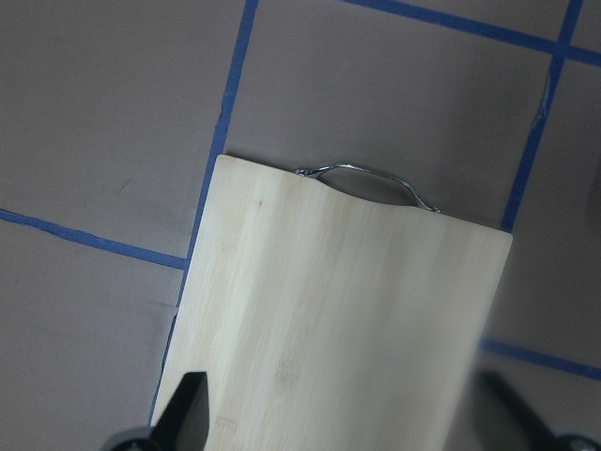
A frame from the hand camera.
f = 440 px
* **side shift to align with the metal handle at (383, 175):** 50 mm right.
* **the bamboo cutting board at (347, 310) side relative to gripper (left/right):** Right.
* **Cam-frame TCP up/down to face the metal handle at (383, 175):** Up.
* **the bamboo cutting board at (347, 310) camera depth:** 348 mm.
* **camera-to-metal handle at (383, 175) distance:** 348 mm.
